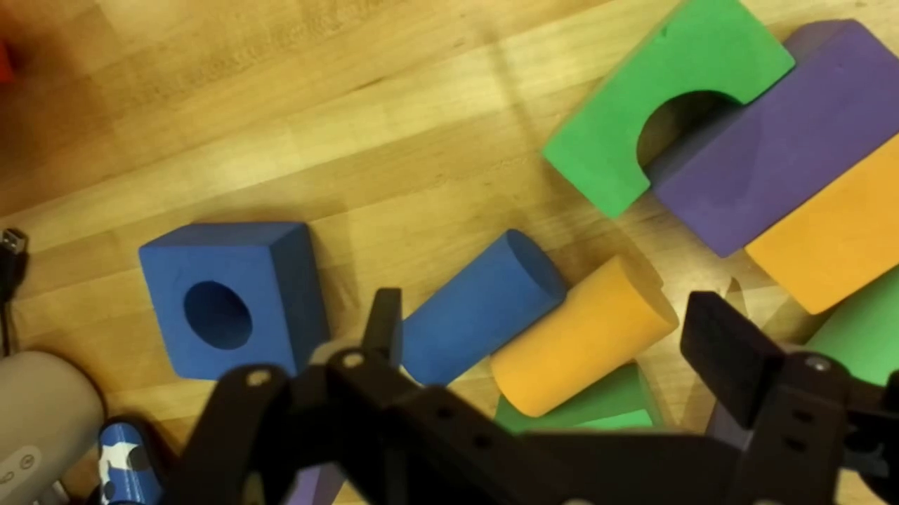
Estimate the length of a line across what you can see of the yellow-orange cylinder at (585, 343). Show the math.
Actual size ≈ 3.4 cm
Edge pixels: (559, 306), (607, 374)
Size in pixels = sqrt((607 - 559)^2 + (374 - 306)^2) = 83 px
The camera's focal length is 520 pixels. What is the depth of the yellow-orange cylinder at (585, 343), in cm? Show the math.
Depth = focal length * actual size / size in pixels = 520 * 3.4 / 83 = 21.3 cm
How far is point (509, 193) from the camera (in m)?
0.239
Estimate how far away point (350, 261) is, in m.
0.273
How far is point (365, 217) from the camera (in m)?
0.261
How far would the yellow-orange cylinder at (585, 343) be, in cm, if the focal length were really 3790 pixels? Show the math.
Depth = focal length * actual size / size in pixels = 3790 * 3.4 / 83 = 155.3 cm
